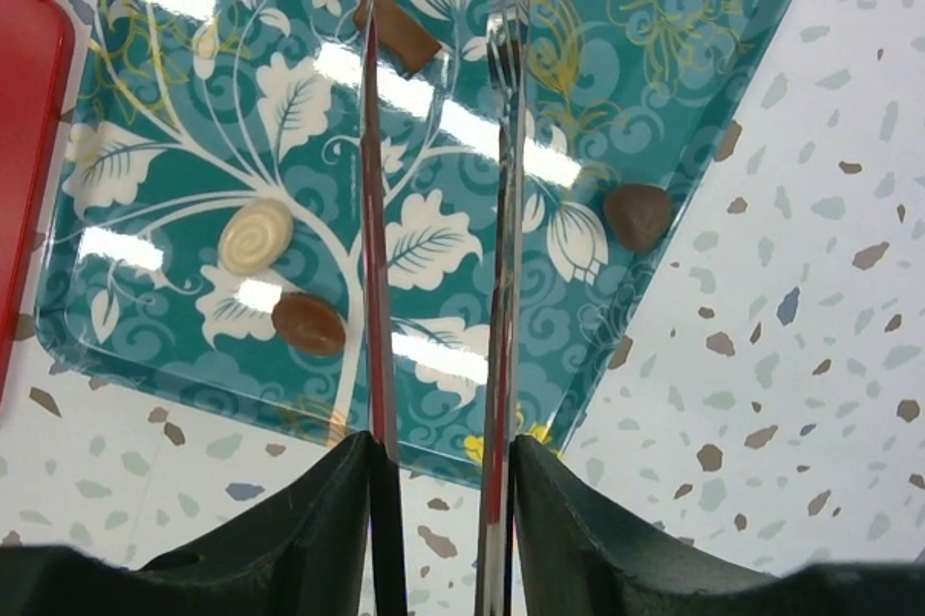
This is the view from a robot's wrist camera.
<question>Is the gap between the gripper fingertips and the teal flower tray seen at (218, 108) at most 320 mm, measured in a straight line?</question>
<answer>yes</answer>
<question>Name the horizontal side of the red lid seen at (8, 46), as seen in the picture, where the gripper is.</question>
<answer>right</answer>
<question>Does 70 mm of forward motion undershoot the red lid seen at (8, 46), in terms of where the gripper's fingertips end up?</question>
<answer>yes</answer>
